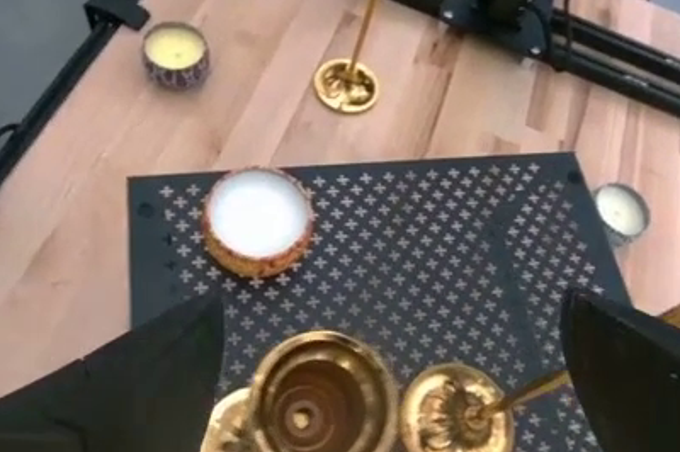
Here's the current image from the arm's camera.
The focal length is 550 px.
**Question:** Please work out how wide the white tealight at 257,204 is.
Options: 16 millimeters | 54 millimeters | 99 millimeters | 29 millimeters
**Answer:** 54 millimeters

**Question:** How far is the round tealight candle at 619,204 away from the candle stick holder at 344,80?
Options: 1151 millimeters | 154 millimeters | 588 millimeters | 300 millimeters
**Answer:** 300 millimeters

